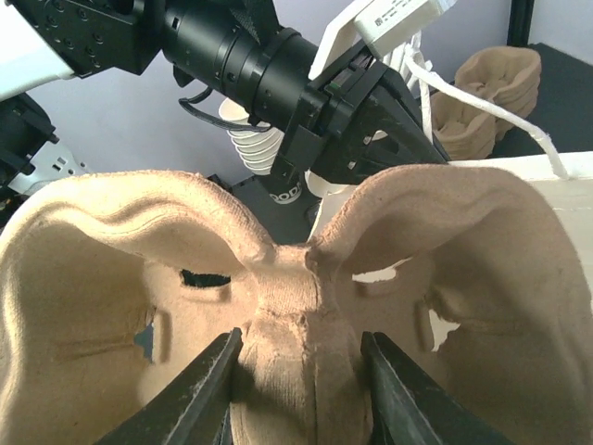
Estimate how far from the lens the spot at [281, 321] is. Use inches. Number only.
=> 3.3
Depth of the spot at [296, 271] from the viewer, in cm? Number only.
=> 8.2
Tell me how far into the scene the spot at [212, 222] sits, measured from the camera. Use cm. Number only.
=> 8.5
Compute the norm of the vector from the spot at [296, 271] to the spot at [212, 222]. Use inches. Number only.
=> 0.9
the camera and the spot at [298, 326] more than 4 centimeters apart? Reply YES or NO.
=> YES
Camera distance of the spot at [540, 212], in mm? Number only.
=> 103
